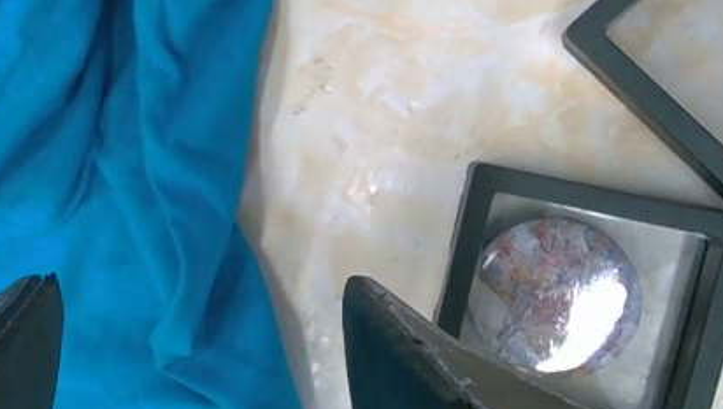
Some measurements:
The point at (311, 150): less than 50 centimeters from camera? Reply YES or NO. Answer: YES
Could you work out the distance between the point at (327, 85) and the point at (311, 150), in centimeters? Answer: Somewhere around 2.1 centimeters.
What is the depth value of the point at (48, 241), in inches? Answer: Maybe 10.1 inches.
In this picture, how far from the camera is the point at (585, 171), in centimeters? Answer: It's roughly 23.1 centimeters from the lens.
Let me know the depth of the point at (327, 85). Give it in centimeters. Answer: Its depth is about 24.2 centimeters.
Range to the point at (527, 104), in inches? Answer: Depth: 9.1 inches.
